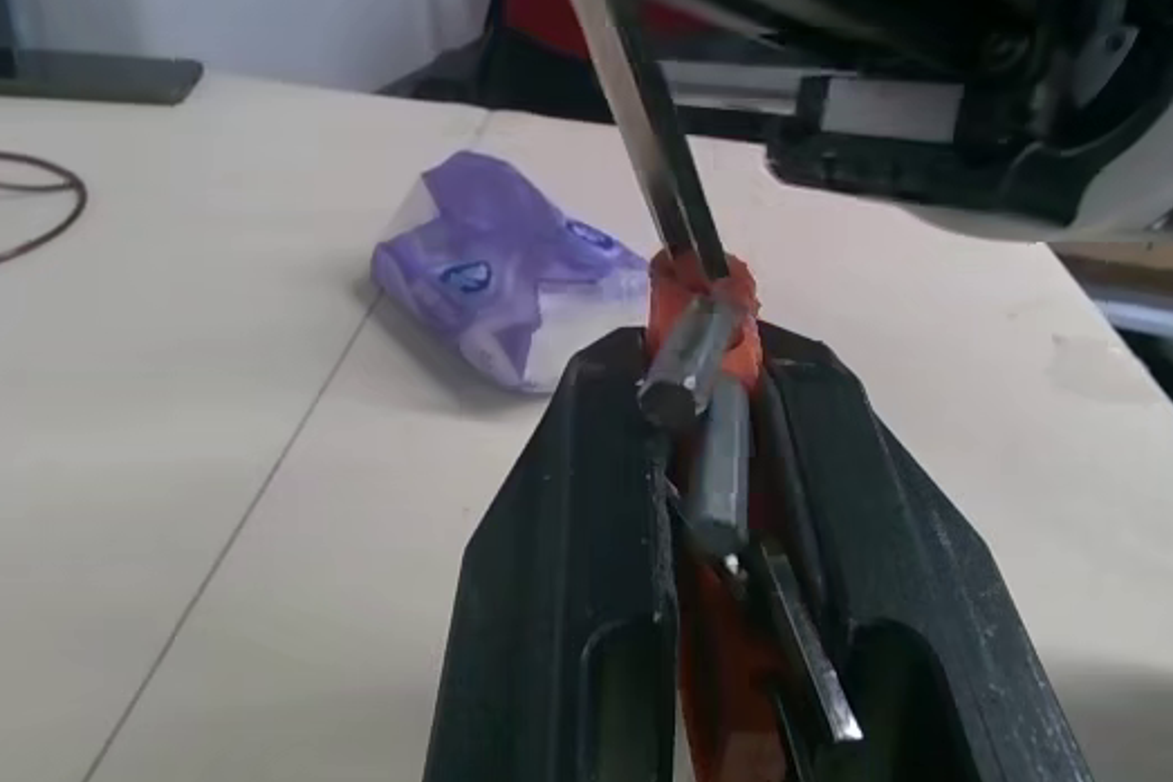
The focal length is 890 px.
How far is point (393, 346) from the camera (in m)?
0.383
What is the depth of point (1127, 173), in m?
0.112
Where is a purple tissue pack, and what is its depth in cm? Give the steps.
Position in the image: (519, 283)
Opposite edges: (459, 351), (559, 210)
Size in the image = √((559 − 459)² + (351 − 210)²) = 173 px
Physical size ≈ 7.7 cm
Depth = focal length × physical size / size in the image = 890 × 7.7 / 173 = 39.6 cm
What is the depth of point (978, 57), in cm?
10.1
